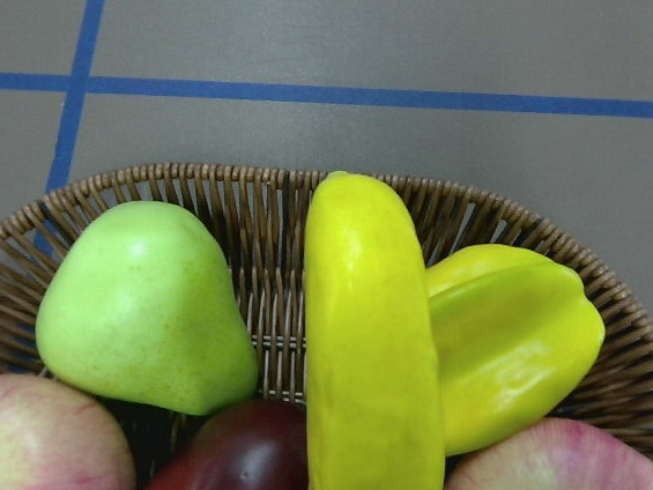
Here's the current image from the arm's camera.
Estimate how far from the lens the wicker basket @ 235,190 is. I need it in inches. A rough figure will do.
9 inches
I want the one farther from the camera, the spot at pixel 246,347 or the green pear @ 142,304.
The spot at pixel 246,347
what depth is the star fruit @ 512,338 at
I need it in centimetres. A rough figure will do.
17 centimetres
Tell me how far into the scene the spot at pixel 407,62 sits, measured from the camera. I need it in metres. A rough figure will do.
0.29 metres
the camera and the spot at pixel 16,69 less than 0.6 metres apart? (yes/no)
Yes
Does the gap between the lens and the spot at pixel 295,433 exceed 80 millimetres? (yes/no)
Yes
